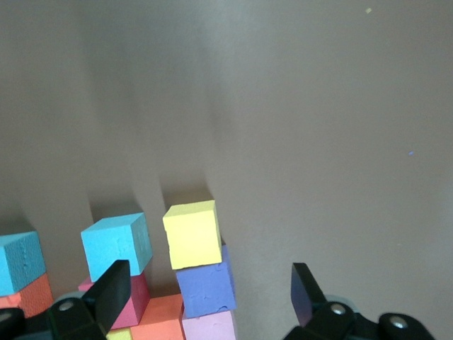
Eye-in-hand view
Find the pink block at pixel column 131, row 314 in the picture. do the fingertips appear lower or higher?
In the picture, the fingertips appear higher than the pink block at pixel column 131, row 314.
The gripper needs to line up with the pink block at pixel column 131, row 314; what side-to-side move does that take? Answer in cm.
It's 10.5 centimeters left.
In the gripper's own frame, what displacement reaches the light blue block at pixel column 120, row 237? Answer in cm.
Shift 11.4 centimeters left, 2.5 centimeters down and 14.7 centimeters forward.
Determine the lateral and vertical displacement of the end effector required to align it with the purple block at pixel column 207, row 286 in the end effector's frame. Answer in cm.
The sideways and vertical offset from the gripper's axis to the purple block at pixel column 207, row 286 is 1.5 centimeters left and 8.5 centimeters down.
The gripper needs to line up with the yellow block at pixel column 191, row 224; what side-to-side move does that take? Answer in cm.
It's 3.2 centimeters left.
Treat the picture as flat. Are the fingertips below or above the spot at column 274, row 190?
The fingertips appear below the spot at column 274, row 190 in the picture.
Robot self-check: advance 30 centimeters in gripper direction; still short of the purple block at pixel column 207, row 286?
no
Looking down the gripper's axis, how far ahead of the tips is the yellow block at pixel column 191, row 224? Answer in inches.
It's 5.8 inches.
